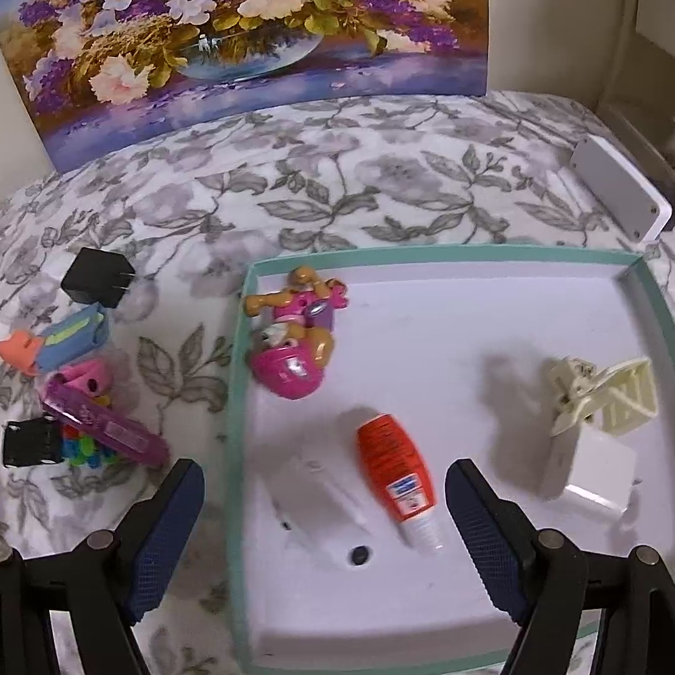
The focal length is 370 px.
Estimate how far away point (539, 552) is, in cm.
6.5
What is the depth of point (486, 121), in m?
0.317
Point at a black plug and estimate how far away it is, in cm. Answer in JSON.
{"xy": [96, 277], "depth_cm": 24.5}
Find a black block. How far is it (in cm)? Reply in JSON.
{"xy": [30, 444], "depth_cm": 19.4}
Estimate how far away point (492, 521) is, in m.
0.078
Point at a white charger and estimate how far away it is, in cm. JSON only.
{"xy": [591, 471], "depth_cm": 13.4}
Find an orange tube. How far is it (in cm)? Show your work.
Pixel: (400, 477)
Endpoints: (377, 498), (428, 472)
Size in the image = sqrt((428 - 377)**2 + (498 - 472)**2) = 57 px
True size ~ 2.8 cm
Distance = focal length * true size / size in the image = 370 * 2.8 / 57 = 18.2 cm
